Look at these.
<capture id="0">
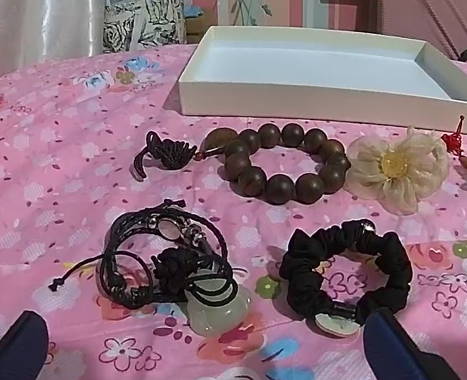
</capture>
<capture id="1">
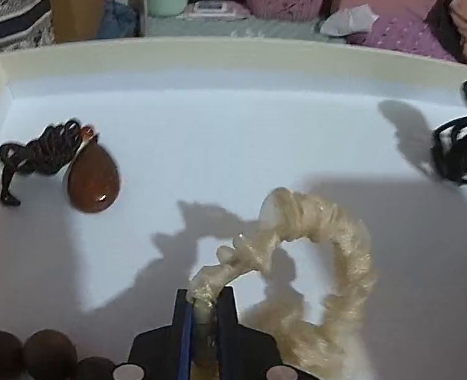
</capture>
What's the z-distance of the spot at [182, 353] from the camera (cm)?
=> About 8.1 cm
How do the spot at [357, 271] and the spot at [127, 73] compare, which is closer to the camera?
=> The spot at [357, 271]
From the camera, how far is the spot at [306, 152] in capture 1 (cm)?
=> About 19.3 cm
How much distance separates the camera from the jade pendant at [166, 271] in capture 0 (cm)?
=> About 18.5 cm
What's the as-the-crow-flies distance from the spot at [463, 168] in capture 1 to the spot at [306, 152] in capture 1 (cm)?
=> About 8.7 cm
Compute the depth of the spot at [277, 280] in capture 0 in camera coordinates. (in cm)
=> About 20.0 cm
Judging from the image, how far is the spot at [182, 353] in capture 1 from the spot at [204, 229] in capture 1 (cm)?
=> About 8.3 cm
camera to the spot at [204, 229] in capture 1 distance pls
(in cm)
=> About 16.2 cm
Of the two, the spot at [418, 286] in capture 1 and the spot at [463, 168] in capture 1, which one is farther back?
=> The spot at [463, 168] in capture 1
